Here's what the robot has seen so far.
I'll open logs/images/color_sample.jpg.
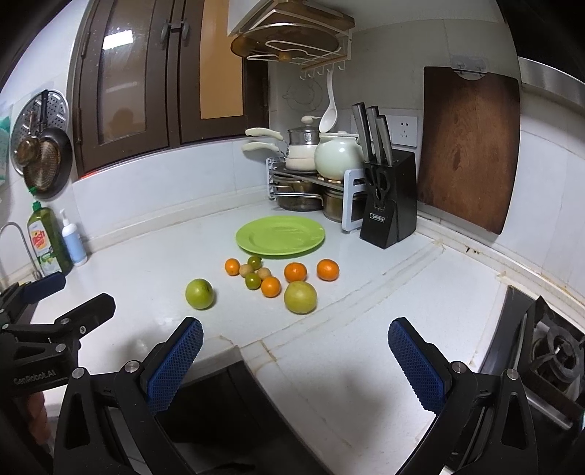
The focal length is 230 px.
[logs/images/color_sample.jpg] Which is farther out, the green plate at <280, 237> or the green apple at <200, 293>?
the green plate

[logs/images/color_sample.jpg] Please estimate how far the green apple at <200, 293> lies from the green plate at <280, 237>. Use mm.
~282 mm

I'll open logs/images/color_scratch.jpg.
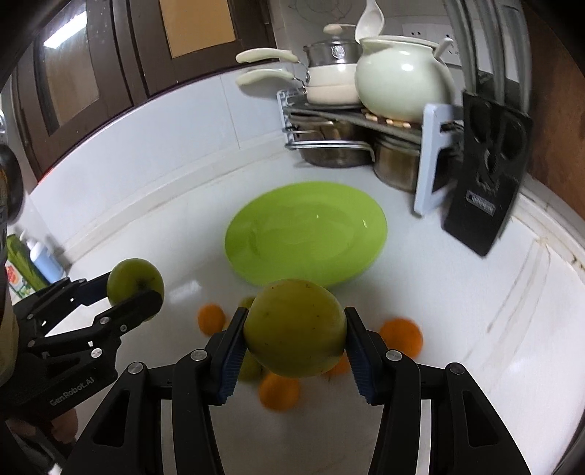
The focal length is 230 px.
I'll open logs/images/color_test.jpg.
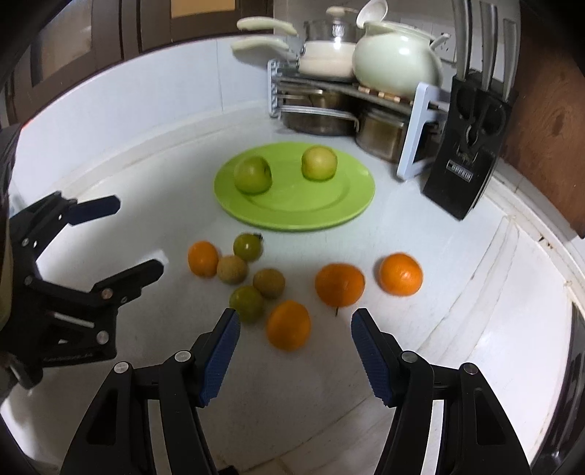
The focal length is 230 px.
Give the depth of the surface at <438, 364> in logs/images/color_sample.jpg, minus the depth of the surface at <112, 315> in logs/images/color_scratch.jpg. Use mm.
-30 mm

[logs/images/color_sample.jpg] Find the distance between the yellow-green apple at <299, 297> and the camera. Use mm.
~326 mm

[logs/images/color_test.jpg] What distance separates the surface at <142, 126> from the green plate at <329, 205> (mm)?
~455 mm

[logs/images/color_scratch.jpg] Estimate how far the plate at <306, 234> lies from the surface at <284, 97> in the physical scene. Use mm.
~368 mm

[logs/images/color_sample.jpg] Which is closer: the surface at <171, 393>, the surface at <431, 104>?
the surface at <171, 393>

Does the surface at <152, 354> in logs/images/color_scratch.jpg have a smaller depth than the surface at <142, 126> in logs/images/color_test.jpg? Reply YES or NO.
YES

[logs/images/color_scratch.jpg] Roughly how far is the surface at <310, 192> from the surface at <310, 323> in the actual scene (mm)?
~305 mm

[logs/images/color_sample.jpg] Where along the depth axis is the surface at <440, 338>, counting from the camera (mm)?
~275 mm

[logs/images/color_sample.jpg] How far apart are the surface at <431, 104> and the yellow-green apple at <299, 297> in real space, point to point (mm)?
~561 mm

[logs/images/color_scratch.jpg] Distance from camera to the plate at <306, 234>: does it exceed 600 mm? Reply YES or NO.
NO

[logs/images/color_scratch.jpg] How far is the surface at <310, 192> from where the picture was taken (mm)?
~366 mm

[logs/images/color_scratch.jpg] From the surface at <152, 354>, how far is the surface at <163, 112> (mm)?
~475 mm

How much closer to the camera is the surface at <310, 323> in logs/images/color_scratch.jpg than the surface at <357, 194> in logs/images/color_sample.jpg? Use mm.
466 mm

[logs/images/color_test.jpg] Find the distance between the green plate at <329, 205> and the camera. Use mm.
~270 mm

